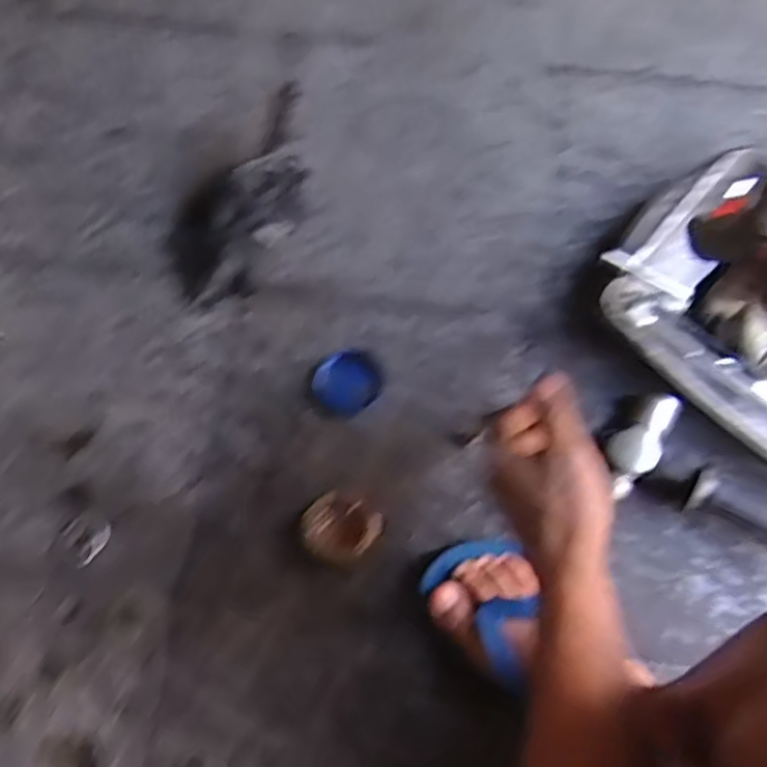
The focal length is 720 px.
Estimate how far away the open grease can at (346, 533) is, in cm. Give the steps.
Edges: (361, 499), (314, 557)
True span ≈ 6.5 cm
Apparent span = √((361 - 314)² + (557 - 499)²) = 75 px
Depth = focal length · true span / apparent span = 720 · 6.5 / 75 = 62.4 cm
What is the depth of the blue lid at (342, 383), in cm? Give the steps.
Edges: (309, 383), (384, 383)
True span ≈ 7.1 cm
Apparent span = 384 - 309 = 75 px
Depth = focal length · true span / apparent span = 720 · 7.1 / 75 = 68.2 cm
